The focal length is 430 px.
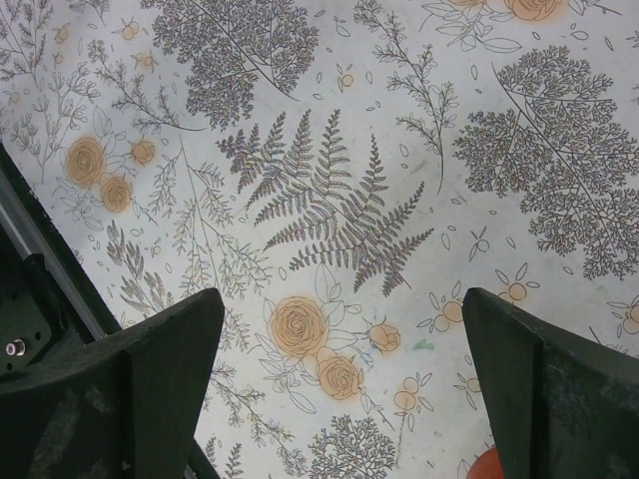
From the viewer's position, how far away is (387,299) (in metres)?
0.259

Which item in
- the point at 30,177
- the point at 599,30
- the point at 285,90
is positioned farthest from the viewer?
the point at 30,177

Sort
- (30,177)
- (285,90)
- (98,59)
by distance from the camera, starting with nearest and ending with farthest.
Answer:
(285,90) < (98,59) < (30,177)

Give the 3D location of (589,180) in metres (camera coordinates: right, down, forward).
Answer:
(0.145, -0.032, 0.222)

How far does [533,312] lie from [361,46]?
0.621 ft

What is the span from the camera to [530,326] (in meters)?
0.100

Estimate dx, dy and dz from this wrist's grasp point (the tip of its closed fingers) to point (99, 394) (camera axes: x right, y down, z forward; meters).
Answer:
(-0.047, 0.007, -0.071)

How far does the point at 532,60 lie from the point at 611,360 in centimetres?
20.8

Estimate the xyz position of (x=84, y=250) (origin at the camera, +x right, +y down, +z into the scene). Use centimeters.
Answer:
(-18.2, 0.9, 34.4)

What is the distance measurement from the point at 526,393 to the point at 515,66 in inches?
8.02

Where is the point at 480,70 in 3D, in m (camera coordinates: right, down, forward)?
(0.093, -0.098, 0.244)

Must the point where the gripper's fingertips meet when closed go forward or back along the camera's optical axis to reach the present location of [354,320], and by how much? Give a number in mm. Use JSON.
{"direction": "forward", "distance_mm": 117}

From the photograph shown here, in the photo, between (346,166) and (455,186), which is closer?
(455,186)

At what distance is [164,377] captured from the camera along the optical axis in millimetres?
104

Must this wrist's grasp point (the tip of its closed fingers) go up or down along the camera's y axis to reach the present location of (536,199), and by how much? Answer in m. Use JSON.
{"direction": "up", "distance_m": 0.042}

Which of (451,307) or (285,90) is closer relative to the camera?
(451,307)

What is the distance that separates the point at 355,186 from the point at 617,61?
156 millimetres

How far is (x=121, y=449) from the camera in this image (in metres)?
0.085

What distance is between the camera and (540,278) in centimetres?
22.9

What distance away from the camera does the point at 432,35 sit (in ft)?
0.833

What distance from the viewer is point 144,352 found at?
95 mm

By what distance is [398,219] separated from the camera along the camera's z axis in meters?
0.258

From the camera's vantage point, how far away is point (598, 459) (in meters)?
0.069

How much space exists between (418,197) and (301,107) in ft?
0.320

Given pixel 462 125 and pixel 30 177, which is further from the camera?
pixel 30 177

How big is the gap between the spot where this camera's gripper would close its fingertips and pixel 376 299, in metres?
0.117
